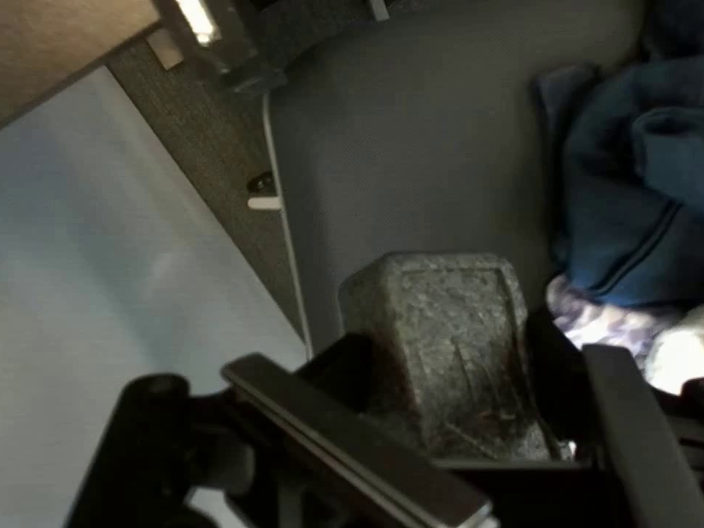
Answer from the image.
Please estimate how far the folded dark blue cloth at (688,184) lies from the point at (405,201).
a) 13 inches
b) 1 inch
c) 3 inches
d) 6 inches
d

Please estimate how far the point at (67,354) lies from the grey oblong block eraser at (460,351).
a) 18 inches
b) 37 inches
a

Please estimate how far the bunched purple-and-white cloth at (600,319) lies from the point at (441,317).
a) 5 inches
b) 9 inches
b

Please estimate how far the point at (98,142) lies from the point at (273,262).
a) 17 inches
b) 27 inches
a

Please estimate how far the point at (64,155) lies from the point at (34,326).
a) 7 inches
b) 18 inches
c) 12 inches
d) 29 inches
c

